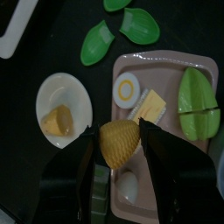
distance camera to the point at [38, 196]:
31 cm
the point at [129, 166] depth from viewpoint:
25 cm
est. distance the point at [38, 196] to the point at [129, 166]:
22 cm
